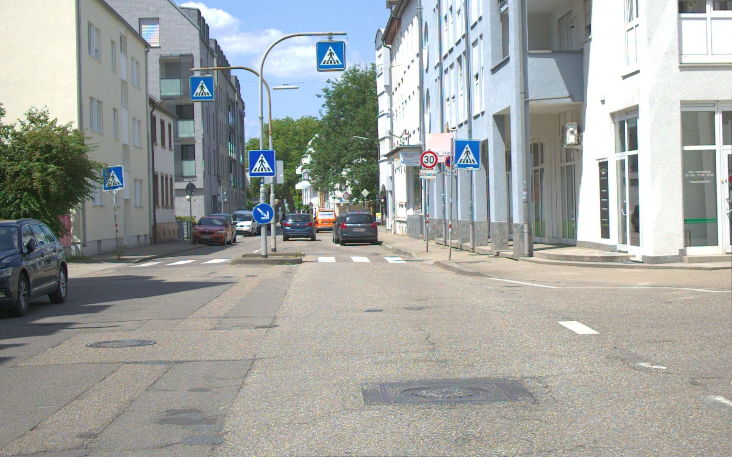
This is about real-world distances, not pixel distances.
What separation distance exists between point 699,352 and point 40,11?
37.0m

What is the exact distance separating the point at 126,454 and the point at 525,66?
85.1 ft

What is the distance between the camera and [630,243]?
30024 millimetres

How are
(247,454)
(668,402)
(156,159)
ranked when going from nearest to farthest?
(247,454) < (668,402) < (156,159)

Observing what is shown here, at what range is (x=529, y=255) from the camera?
32.7 m

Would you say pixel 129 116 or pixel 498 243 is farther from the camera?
pixel 129 116

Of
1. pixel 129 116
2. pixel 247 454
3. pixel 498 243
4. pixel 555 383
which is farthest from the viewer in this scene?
pixel 129 116

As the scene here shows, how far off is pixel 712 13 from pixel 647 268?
17.9 feet

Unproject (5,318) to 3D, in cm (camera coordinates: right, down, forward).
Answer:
(-524, 138, 1910)

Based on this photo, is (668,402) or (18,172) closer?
(668,402)

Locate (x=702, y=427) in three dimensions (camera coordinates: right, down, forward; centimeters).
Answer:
(226, 135, 874)

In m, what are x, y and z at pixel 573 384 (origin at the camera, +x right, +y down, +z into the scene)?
(1.71, 1.30, 10.65)

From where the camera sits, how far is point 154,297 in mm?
22531

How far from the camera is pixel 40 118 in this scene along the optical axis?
45433 mm

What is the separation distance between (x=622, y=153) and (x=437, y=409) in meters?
21.6

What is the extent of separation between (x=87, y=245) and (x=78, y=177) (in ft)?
15.0

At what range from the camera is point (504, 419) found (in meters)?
9.08

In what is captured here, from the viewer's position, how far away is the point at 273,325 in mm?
16628

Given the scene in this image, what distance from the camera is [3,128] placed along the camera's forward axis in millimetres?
42502

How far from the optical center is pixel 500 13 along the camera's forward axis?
37.1 metres

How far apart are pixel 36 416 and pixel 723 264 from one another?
18310mm

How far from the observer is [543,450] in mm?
7982

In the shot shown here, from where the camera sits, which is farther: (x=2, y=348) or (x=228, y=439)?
(x=2, y=348)
